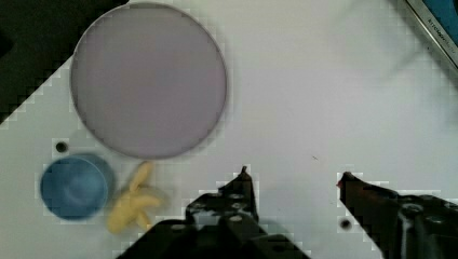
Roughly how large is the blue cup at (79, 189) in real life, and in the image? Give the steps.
True size ~ 10.1 cm
Opposite edges: (63, 157), (92, 215)
Apparent size = sqrt((92 - 63)**2 + (215 - 157)**2) = 65 px
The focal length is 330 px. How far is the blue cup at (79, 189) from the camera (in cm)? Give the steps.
Distance = focal length * true size / apparent size = 330 * 10.1 / 65 = 51.3 cm
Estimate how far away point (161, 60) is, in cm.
54.1
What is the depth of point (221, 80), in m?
0.54
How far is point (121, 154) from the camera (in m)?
0.54
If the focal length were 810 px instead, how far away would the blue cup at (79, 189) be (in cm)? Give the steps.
Distance = focal length * true size / apparent size = 810 * 10.1 / 65 = 125.9 cm
